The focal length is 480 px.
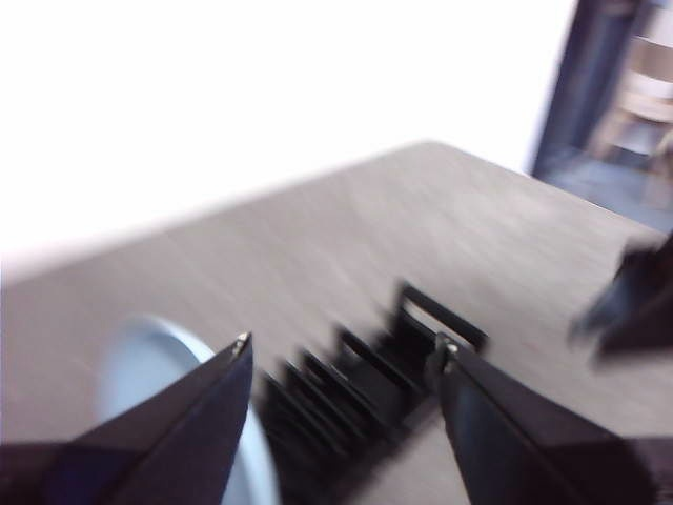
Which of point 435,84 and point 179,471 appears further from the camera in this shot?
point 435,84

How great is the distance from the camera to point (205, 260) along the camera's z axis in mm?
690

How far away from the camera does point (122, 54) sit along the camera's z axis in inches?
23.98

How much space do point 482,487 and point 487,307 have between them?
1.926ft

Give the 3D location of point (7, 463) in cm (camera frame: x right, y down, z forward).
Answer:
(-3.9, 2.4, 5.5)

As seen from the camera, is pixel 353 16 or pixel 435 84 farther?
pixel 435 84

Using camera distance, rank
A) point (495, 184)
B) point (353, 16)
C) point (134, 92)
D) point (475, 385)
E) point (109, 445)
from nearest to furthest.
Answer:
1. point (109, 445)
2. point (475, 385)
3. point (134, 92)
4. point (353, 16)
5. point (495, 184)

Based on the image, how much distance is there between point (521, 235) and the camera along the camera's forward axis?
828mm

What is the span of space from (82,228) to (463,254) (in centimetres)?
56.9

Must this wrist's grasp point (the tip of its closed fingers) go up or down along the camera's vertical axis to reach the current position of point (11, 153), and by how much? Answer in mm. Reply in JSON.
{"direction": "up", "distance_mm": 151}

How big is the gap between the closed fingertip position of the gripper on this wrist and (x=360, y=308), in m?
0.515

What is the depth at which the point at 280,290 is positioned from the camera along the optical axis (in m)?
0.651

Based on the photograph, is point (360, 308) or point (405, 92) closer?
point (360, 308)

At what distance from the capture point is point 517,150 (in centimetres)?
159.6

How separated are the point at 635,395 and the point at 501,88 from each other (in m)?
0.978

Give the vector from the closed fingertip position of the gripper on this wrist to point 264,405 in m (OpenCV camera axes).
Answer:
(-0.078, 0.117, 0.338)

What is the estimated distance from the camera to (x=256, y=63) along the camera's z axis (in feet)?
2.444

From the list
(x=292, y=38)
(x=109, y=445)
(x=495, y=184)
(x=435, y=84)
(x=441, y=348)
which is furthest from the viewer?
(x=435, y=84)

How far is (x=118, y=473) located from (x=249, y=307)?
0.560 m

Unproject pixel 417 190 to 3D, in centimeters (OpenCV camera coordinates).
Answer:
(14.3, -12.1, 92.8)

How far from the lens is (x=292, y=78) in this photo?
805 millimetres

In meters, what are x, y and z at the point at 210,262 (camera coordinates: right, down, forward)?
(-0.192, 0.013, 0.686)

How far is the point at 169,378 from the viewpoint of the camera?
0.363m

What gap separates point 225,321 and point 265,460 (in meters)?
0.327

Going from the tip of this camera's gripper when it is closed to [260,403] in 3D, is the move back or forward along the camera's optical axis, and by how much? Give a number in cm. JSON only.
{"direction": "forward", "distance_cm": 33.9}

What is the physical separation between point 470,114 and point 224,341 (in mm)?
960

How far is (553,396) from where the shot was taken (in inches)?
21.54
